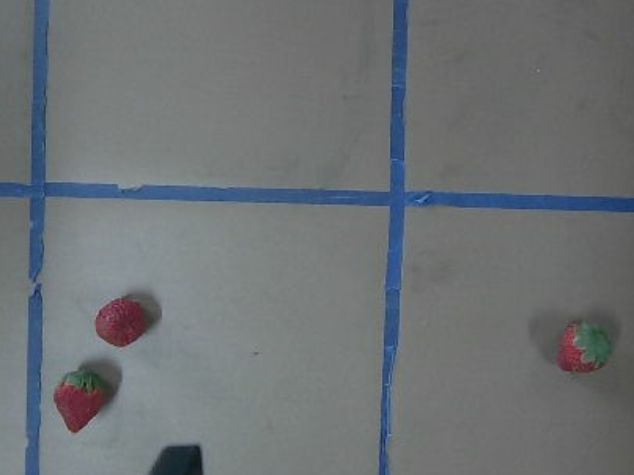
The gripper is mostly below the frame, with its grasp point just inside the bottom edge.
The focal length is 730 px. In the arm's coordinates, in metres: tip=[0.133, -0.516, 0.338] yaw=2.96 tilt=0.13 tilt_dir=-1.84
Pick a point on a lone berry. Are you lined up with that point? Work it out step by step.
Lone berry: pixel (584, 346)
Going straight down, the gripper lands at: (384, 295)
Gap right in the picture ≈ 0.129 m
Gap up in the picture ≈ -0.034 m
Picture right, in the arm's axes = (cos(yaw), sin(yaw)) = (cos(2.96), sin(2.96)) = (-0.984, 0.181)
Picture up, in the arm's axes = (-sin(yaw), cos(yaw)) = (-0.181, -0.984)
Move = gap right × picture right + gap up × picture up = 0.129 × (-0.984, 0.181) + (-0.034) × (-0.181, -0.984) = (-0.121, 0.057) m
Target = tip + move = (0.133, -0.516) + (-0.121, 0.057) = (0.012, -0.459) m
Length of the move = √((-0.121)² + 0.057²) = 0.134 m
Lined up (within 0.02 m)? 0.134 ≥ 0.02, so no
